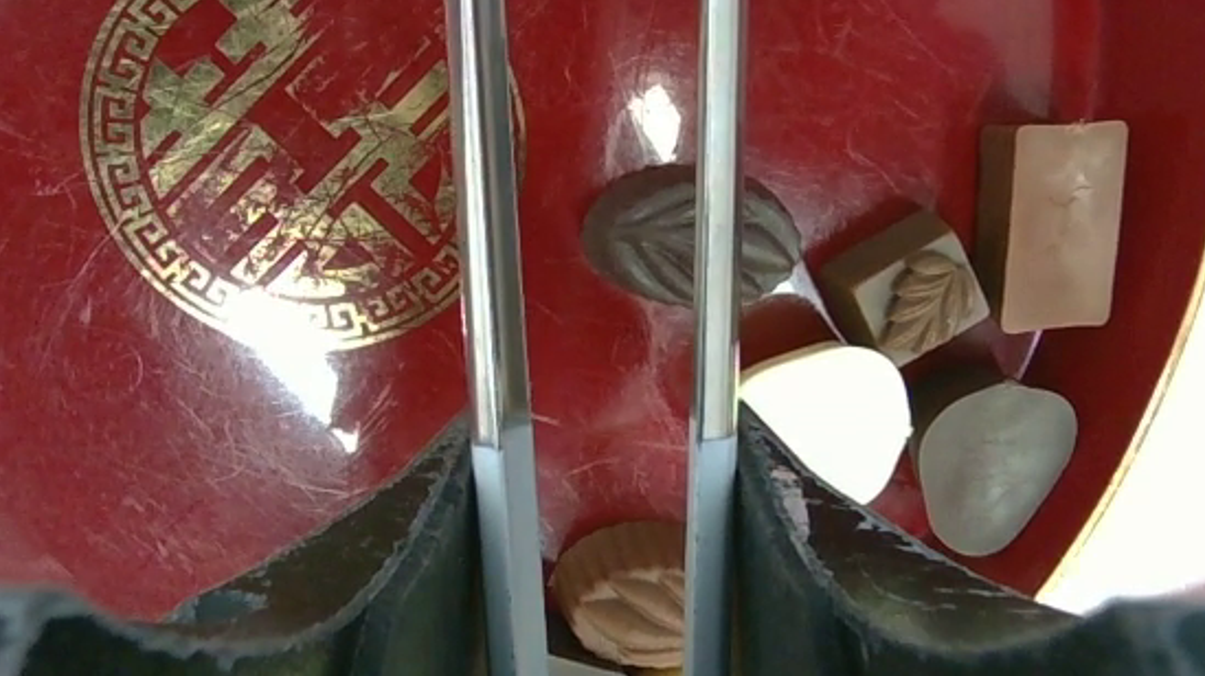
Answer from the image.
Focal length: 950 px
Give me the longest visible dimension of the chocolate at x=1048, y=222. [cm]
Around 3.5 centimeters long.

